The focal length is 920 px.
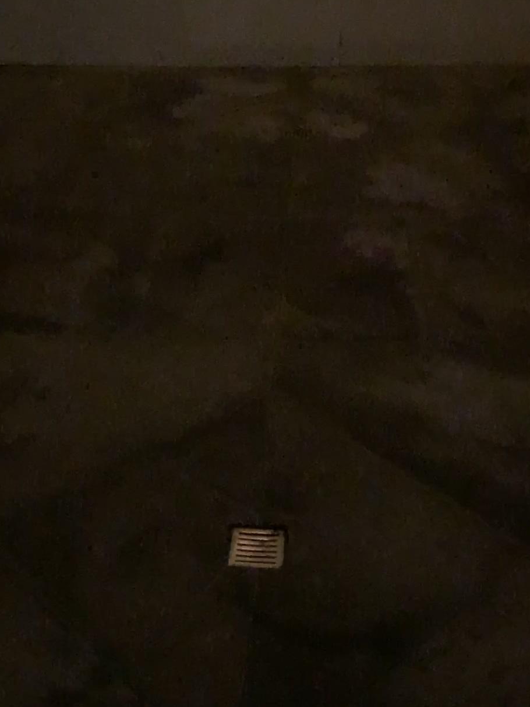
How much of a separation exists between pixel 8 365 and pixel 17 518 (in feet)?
2.49

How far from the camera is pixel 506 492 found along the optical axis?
2504mm

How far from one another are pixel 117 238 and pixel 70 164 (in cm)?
89

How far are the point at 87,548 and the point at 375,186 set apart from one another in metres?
2.48

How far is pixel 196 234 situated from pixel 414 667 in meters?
2.30

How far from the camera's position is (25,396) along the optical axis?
9.62 ft

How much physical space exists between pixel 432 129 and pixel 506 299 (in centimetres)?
178

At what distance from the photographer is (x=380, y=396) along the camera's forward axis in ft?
9.52

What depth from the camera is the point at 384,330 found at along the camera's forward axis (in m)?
3.23

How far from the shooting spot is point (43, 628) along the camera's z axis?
2.14 meters

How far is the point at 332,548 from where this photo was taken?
7.70 feet

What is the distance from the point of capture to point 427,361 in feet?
10.0

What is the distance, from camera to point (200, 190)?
4.26 metres

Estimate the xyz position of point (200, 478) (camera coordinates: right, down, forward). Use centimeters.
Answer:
(-18, 35, 259)

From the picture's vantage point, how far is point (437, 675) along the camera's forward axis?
201cm

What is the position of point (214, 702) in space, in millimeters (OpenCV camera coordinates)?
(-110, 748, 1961)

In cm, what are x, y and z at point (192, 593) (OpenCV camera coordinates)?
(-18, 58, 223)
